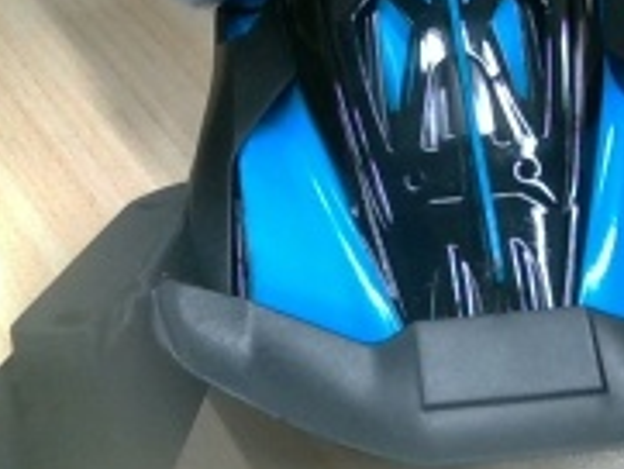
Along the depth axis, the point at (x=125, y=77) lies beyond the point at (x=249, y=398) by 3 inches.
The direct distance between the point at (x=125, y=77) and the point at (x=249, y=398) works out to 3 inches.
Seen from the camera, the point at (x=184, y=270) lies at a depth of 3 inches.
